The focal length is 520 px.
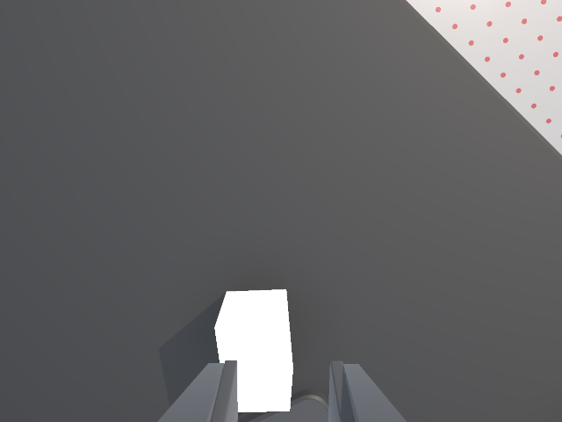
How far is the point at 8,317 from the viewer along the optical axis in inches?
12.29

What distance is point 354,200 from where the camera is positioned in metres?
0.27

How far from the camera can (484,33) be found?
0.80 meters

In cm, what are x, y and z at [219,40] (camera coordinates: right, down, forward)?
(-2.9, -8.0, 24.6)

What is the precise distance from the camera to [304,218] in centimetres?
27.5

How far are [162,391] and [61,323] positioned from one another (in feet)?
0.24

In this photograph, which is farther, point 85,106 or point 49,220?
point 49,220

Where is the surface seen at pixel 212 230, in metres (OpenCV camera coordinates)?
(-0.037, 0.011, 0.282)

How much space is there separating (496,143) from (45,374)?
0.29 metres

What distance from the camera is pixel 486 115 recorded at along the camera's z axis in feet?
0.82

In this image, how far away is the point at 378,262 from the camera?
0.924 ft

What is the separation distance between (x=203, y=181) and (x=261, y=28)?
0.08m

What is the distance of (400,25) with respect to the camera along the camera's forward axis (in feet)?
0.78

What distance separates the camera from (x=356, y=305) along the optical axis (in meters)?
0.29

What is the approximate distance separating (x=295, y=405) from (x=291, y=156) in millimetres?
152

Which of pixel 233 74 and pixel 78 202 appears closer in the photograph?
pixel 233 74
